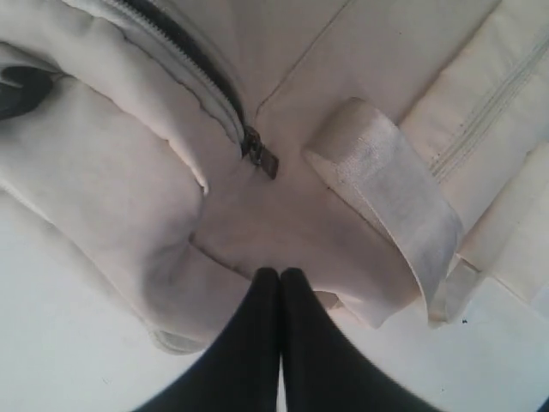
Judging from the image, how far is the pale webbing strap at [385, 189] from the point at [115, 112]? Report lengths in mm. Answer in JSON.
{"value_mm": 131}
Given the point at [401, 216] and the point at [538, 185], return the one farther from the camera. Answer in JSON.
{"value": "point at [538, 185]"}
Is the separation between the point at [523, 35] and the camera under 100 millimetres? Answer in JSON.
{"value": false}
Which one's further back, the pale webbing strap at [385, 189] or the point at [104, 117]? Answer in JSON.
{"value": "pale webbing strap at [385, 189]"}
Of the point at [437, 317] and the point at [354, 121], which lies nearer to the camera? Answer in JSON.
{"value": "point at [354, 121]"}
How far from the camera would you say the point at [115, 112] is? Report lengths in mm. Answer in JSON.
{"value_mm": 163}
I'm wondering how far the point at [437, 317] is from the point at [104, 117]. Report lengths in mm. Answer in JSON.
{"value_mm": 245}
